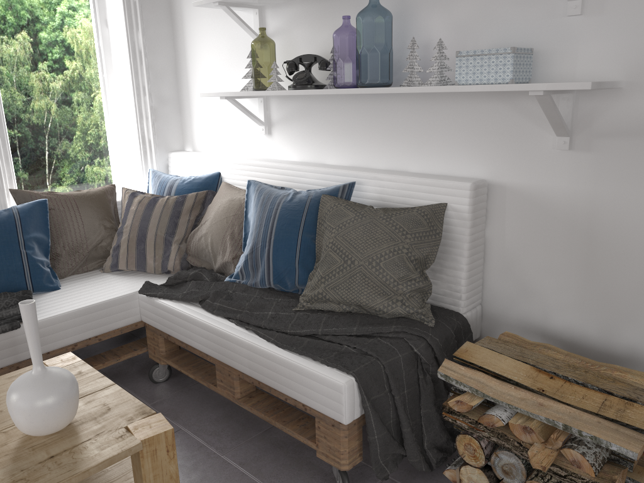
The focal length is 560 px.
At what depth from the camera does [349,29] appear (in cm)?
1041

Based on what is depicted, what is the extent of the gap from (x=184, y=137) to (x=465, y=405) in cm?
243

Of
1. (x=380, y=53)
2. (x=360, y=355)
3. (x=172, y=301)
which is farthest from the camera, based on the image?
(x=380, y=53)

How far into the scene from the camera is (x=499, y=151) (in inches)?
78.4

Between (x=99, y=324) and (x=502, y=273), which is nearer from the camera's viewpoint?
(x=502, y=273)

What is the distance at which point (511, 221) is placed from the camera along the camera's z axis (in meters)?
2.02

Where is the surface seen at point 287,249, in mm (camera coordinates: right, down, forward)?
(-135, 31, 2189)

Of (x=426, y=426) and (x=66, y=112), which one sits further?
(x=66, y=112)

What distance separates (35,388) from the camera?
126cm

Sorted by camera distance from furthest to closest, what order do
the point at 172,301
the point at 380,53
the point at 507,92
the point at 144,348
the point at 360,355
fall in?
1. the point at 380,53
2. the point at 144,348
3. the point at 172,301
4. the point at 507,92
5. the point at 360,355

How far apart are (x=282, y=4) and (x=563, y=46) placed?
1.33m

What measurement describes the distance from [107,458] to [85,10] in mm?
2720

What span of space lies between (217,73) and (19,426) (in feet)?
7.18

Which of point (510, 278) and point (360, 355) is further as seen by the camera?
point (510, 278)

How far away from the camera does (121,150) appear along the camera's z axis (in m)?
3.36

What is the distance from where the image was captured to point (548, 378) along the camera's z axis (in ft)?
5.30

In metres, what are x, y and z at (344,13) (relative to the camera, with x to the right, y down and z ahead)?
(0.10, -0.96, 2.34)

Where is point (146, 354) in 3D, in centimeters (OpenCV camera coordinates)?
(-87, 56, 278)

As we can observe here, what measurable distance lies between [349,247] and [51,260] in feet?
4.87

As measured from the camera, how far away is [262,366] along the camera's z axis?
1872 millimetres

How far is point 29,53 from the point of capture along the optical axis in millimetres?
2945

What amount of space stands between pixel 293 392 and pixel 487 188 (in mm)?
1001

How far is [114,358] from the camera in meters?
2.40
